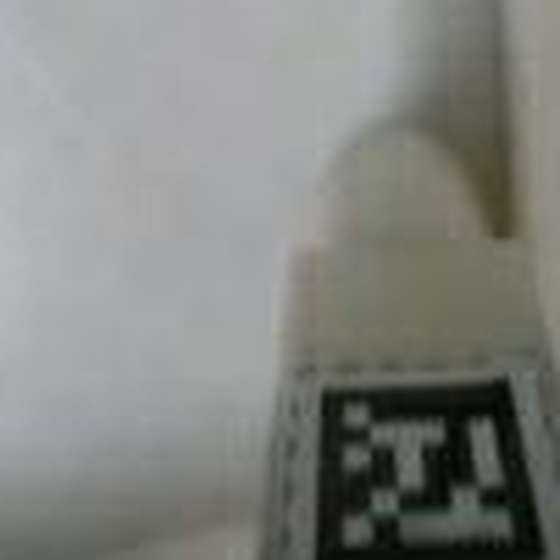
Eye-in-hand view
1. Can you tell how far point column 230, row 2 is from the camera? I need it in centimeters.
13.4
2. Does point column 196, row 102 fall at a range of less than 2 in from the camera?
No
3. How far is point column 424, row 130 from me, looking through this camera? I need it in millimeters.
136
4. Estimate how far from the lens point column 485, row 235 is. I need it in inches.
5.1
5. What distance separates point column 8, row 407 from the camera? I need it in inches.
5.9
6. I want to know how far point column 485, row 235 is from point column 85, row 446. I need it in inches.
2.7
